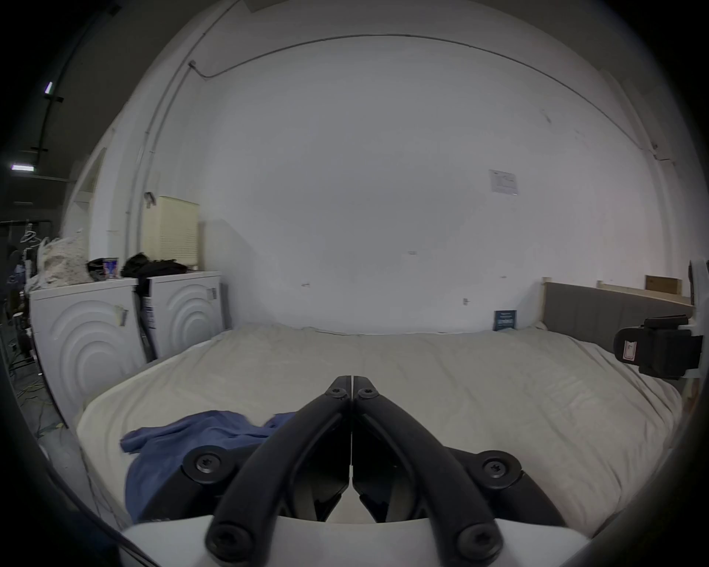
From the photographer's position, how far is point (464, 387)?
1.807 ft

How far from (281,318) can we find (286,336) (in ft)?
1.047

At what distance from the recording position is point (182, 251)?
3.620 feet

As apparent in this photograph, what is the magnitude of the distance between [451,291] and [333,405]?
1242 mm

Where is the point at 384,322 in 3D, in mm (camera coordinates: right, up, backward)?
(174, -223, -1230)

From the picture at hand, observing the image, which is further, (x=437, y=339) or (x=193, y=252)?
(x=193, y=252)

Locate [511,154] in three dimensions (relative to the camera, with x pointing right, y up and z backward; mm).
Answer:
(1119, 930, -1033)

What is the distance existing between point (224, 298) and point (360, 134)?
149.3 centimetres

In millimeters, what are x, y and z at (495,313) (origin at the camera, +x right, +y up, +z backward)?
(896, -185, -1143)

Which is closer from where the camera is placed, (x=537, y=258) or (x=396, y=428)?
(x=396, y=428)

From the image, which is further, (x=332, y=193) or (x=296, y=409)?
(x=332, y=193)

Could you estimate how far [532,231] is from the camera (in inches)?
42.05

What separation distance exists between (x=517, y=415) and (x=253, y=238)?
159.2cm

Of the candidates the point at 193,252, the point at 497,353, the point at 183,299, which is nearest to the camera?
the point at 497,353

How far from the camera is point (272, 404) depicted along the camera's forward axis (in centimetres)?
47.9

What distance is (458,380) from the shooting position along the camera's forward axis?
600 millimetres

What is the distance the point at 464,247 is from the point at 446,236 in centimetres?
13.2

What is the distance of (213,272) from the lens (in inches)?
45.94

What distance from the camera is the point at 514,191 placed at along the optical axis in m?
1.064

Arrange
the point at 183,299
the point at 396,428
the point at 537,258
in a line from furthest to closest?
the point at 537,258, the point at 183,299, the point at 396,428

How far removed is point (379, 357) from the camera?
0.820 metres

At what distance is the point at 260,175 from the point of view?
125.1 cm

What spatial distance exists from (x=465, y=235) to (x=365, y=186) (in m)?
0.675
